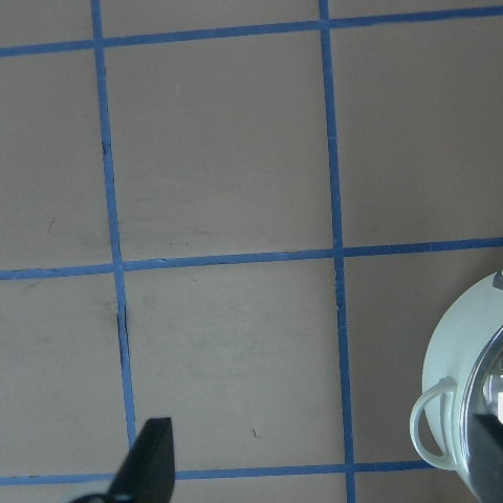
Tool tip moves 10 centimetres along its heading. Still short of the pot at pixel (465, 347) afterwards? Yes or no?
yes
Checking alignment with the pot at pixel (465, 347): does the arm go left or right?
right
